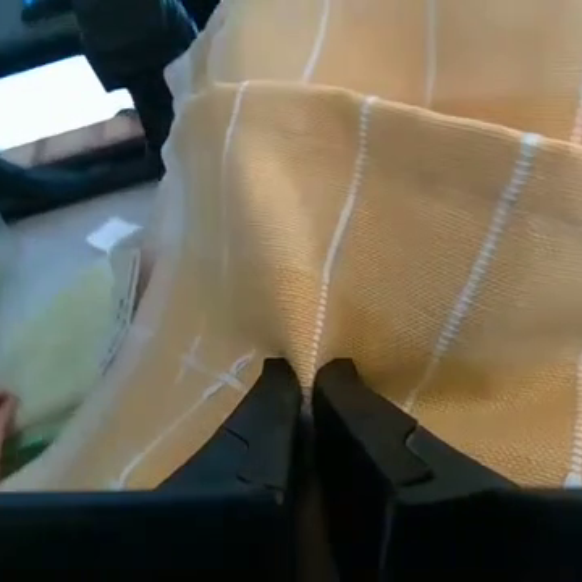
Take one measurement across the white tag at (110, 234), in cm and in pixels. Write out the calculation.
Physical span: about 3.6 cm
Edge pixels: (93, 246), (129, 221)
Span in the image = sqrt((129 - 93)^2 + (246 - 221)^2) = 44 px
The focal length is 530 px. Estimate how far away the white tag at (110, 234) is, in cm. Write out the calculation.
Depth = focal length * physical span / span in the image = 530 * 3.6 / 44 = 43.4 cm
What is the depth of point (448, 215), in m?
0.106
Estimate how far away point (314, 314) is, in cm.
10.5
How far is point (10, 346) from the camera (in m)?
0.310
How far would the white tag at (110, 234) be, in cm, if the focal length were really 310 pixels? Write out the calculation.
Depth = focal length * physical span / span in the image = 310 * 3.6 / 44 = 25.4 cm
